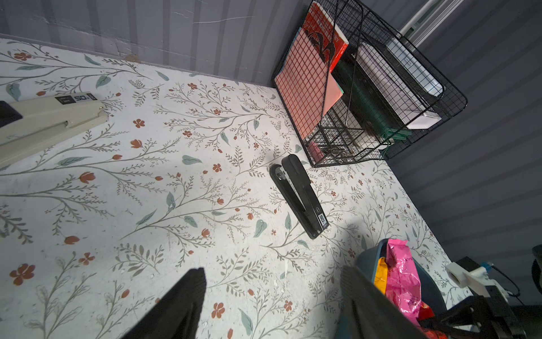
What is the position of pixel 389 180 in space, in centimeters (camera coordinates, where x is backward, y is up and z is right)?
(-61.5, -3.3, 38.6)

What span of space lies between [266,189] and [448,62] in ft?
2.167

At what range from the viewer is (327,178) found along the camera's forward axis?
0.476m

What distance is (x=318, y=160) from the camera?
45.3cm

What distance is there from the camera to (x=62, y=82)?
0.956 ft

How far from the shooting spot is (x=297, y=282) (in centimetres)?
30.4

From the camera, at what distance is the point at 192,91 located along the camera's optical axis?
0.406 m

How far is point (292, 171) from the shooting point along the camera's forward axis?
353 millimetres

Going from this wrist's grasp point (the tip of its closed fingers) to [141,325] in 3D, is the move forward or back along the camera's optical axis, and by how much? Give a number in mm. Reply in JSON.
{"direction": "back", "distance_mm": 35}

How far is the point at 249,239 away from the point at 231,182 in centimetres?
9.8

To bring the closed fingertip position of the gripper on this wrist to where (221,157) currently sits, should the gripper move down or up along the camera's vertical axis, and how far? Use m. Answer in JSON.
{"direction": "up", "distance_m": 0.071}

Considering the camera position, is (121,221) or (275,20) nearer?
(121,221)

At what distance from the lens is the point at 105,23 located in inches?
13.79

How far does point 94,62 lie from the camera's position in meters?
0.332

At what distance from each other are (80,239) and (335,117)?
0.649 metres

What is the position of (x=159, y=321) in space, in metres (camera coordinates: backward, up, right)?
(-0.062, -0.046, -0.036)

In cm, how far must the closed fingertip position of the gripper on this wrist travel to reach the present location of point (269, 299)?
21.6

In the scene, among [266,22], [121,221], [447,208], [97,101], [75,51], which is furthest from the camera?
[447,208]

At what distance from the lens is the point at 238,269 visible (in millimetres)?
274

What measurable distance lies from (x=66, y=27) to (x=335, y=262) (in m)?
0.629

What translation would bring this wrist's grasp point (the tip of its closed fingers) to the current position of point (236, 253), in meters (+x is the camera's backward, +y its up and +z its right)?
(-0.188, -0.067, -0.051)

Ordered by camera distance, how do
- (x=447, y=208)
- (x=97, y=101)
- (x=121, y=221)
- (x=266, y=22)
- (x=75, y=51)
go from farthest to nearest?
1. (x=447, y=208)
2. (x=266, y=22)
3. (x=75, y=51)
4. (x=97, y=101)
5. (x=121, y=221)

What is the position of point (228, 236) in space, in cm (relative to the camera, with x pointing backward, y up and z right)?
(-29.0, -9.7, -6.4)

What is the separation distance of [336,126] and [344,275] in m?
0.586

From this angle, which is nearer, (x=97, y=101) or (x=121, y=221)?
(x=121, y=221)

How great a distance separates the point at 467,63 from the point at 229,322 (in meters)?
0.814

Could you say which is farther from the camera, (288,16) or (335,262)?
(288,16)
